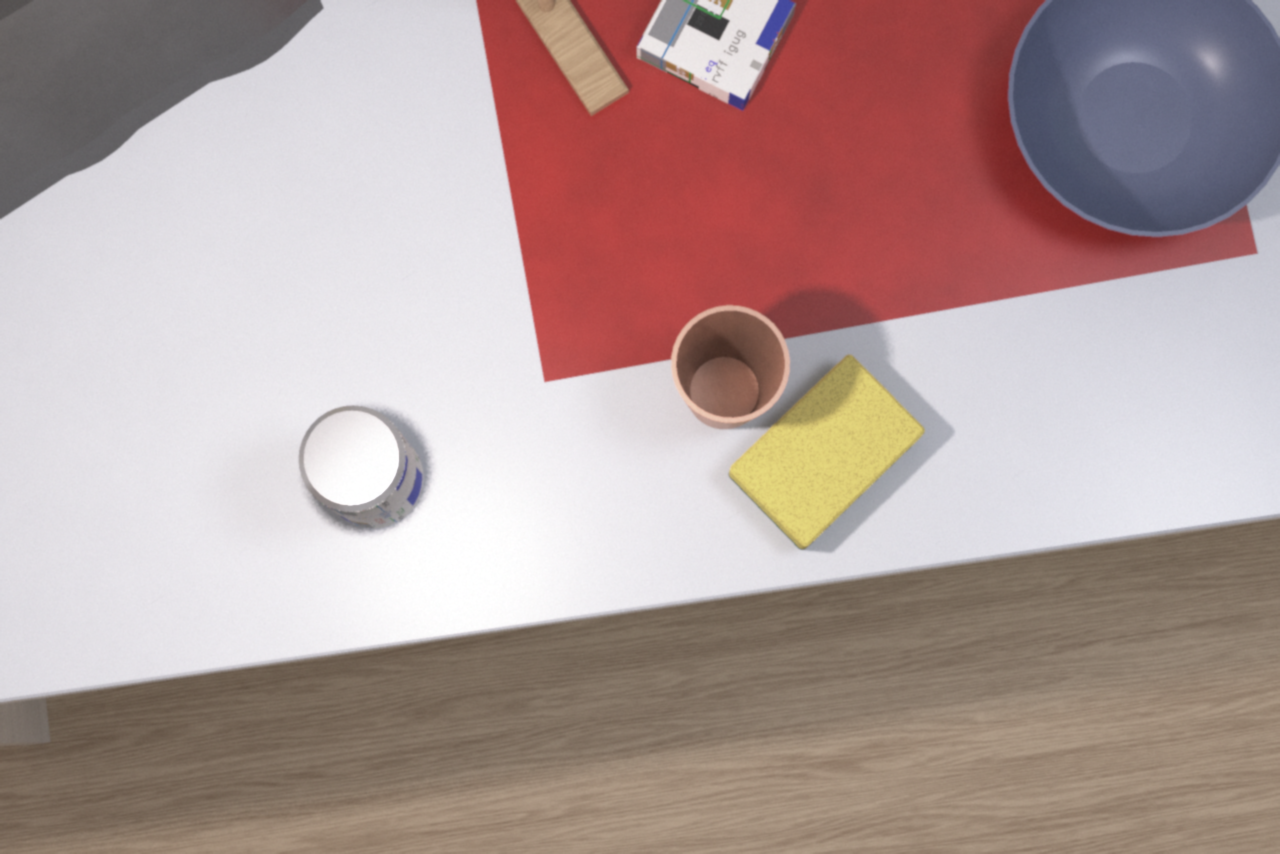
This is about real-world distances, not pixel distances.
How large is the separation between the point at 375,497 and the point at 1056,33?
0.56 metres

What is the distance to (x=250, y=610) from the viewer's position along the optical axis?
1.50 metres

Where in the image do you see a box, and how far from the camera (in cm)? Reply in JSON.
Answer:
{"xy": [716, 43], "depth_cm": 151.9}

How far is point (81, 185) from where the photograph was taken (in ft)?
5.04

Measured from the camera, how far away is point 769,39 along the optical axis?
1.52m

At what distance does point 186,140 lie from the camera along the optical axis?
1.54 m

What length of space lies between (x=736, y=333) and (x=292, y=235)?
0.32 metres

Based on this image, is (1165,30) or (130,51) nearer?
(130,51)

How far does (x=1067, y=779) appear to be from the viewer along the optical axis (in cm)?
208.4

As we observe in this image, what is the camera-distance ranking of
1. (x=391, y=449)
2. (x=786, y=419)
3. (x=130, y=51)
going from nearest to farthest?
(x=130, y=51)
(x=391, y=449)
(x=786, y=419)

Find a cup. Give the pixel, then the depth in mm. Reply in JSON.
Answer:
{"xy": [730, 366], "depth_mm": 1512}

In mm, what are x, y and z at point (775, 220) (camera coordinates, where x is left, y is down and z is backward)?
(-92, -140, -1529)

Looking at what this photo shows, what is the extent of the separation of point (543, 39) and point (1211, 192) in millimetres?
461

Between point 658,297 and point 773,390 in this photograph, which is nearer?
point 773,390

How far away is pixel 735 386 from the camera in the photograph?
4.956ft

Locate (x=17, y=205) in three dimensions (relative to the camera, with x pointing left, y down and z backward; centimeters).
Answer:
(36.8, -13.1, -133.6)

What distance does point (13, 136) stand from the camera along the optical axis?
1.19 meters

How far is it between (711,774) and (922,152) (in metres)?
0.76

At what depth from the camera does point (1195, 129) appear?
1.53 m
